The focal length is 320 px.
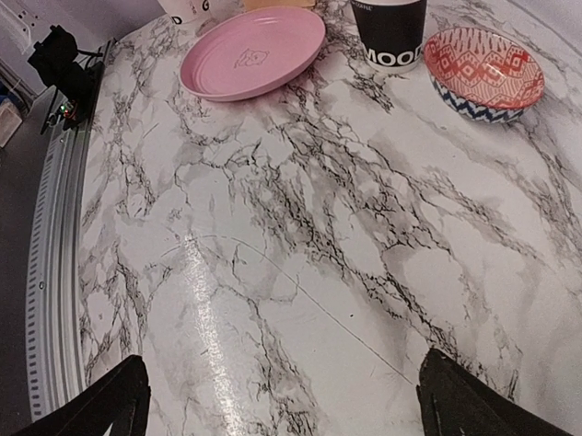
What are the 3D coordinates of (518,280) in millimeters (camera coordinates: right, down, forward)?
(175, 47, 197)

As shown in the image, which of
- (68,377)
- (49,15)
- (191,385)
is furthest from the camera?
(49,15)

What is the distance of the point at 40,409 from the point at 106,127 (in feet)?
1.34

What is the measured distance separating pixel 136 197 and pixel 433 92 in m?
0.34

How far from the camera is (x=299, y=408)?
0.658 ft

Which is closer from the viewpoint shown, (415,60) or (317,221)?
(317,221)

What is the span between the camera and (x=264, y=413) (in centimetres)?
20.4

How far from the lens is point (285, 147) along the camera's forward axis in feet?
1.00

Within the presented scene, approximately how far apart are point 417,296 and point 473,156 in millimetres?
137

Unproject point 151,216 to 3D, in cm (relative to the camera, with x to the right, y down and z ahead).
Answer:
(-14.6, -0.1, 31.2)

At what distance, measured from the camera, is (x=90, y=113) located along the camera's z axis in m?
0.46

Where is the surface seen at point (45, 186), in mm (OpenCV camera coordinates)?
(-400, -52, 410)

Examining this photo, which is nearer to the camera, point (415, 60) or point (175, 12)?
point (415, 60)

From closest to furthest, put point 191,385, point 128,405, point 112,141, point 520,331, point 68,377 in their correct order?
1. point 128,405
2. point 520,331
3. point 191,385
4. point 68,377
5. point 112,141

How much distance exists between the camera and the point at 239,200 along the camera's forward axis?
0.29 m

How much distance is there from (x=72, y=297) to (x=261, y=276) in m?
0.23

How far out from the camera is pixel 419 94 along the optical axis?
0.967ft

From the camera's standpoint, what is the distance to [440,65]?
27.0 cm

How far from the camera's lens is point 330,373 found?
0.680 feet

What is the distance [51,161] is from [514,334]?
0.66 meters

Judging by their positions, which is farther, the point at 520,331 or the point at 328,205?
the point at 328,205

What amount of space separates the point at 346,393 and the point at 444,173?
193 mm

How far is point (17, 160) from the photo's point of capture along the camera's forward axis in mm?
503
